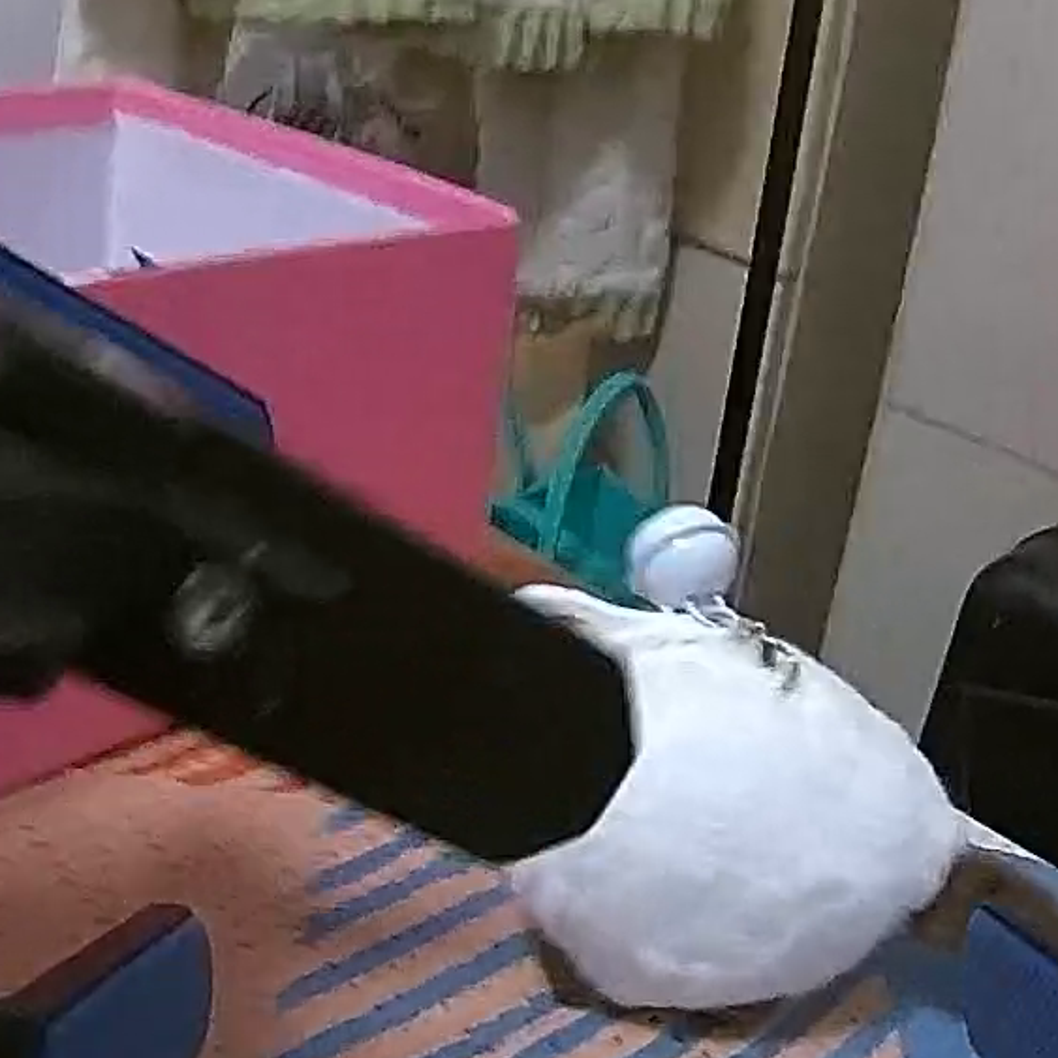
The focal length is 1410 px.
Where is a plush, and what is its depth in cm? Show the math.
Pixel: (739, 848)
Edge pixels: (732, 1008), (748, 627)
Apparent size = sqrt((748 - 732)**2 + (1008 - 627)**2) = 381 px
Real size ~ 6.8 cm
Distance from the camera = focal length * real size / apparent size = 1410 * 6.8 / 381 = 25.2 cm
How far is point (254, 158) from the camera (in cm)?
39.6
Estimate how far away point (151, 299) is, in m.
0.257
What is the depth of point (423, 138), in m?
1.416
